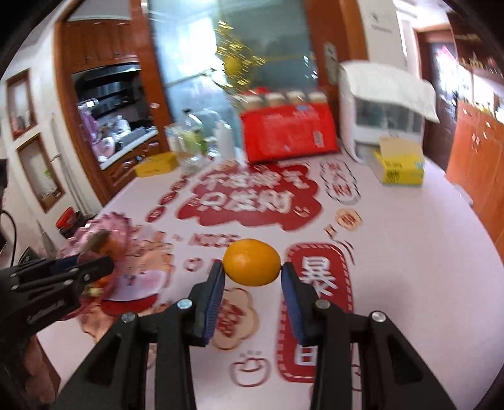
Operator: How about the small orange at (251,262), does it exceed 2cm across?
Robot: Yes
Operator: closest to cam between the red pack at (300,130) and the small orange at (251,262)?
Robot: Closer: the small orange
